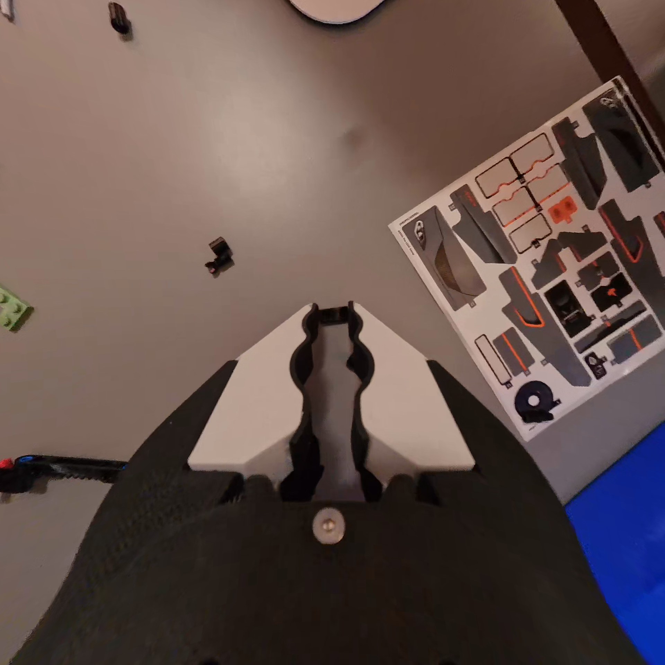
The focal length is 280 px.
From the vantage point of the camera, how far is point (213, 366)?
15.4 centimetres

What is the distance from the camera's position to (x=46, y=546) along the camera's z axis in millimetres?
152

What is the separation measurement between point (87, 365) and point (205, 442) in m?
0.131

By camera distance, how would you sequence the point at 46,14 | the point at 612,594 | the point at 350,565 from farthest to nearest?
the point at 46,14 → the point at 612,594 → the point at 350,565

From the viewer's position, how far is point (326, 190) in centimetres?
15.4

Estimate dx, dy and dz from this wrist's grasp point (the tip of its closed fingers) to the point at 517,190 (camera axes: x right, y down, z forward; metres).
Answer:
(0.106, -0.066, 0.008)

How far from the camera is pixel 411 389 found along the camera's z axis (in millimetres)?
83

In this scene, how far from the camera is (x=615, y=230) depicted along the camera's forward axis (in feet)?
0.537

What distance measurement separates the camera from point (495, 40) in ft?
0.510

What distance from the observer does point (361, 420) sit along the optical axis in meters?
0.073

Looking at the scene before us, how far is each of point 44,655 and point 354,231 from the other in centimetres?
16.3

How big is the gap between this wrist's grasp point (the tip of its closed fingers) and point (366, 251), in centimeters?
3.6

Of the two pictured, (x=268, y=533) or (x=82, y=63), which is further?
(x=82, y=63)

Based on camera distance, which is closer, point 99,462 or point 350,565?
point 350,565

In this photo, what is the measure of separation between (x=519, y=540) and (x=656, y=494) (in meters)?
0.163

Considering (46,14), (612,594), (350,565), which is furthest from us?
(46,14)

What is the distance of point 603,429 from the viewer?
0.551 feet

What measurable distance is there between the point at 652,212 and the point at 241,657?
0.863ft

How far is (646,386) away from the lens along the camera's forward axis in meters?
0.168

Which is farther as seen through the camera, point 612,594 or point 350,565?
point 612,594

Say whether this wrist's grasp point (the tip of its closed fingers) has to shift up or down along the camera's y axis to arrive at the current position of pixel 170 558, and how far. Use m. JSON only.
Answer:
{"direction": "down", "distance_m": 0.051}

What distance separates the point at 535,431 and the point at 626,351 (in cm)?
7.2

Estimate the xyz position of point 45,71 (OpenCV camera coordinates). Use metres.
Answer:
(-0.146, -0.133, 0.142)

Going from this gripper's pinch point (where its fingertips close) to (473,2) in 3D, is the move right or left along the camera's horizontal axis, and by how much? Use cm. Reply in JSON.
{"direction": "right", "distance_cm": 7.7}

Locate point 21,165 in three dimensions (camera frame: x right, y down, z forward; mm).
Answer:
(-160, -86, 144)

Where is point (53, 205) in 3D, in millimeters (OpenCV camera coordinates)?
(-146, -66, 146)

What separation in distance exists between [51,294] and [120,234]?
0.048 m
